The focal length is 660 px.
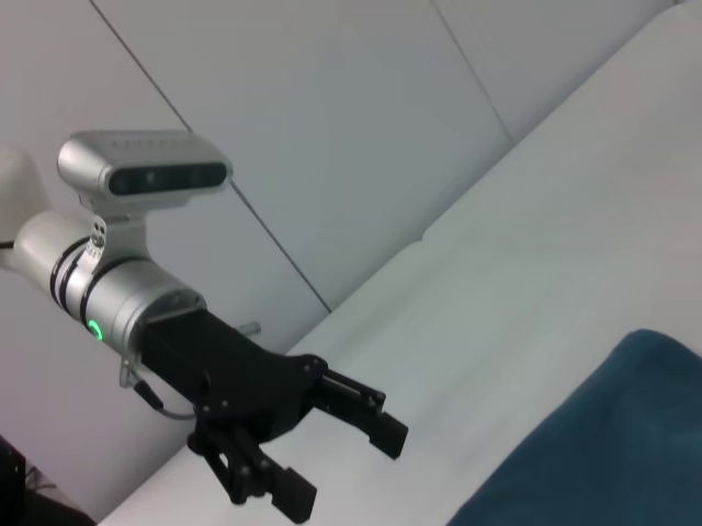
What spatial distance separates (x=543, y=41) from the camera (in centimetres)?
100.2

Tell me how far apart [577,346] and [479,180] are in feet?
1.577

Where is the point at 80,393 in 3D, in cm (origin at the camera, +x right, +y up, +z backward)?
(-33.3, -15.5, -80.7)

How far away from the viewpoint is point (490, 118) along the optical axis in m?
0.979

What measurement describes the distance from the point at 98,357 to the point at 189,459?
6.51 inches

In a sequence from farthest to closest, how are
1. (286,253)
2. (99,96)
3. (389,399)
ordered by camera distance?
(286,253)
(99,96)
(389,399)

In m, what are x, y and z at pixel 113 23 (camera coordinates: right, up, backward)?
(-0.281, 0.280, -0.774)

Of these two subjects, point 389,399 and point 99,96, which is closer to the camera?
point 389,399

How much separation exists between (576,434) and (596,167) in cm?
41.0

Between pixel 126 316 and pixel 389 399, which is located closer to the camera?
pixel 126 316

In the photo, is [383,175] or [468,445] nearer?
[468,445]

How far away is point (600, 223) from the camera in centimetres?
65.2

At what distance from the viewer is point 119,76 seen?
772mm

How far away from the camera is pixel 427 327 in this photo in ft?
2.270

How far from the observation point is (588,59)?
1.036 metres

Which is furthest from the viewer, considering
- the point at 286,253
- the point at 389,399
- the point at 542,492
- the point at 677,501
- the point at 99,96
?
the point at 286,253

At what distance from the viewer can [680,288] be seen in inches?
19.67

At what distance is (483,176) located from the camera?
37.96 inches

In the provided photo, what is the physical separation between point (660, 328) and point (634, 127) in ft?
1.275

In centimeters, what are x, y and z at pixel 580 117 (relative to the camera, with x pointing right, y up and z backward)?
(30.6, 20.3, -91.9)

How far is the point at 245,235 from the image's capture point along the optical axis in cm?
85.9

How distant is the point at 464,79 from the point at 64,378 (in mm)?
663

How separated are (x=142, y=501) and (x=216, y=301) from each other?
249 mm
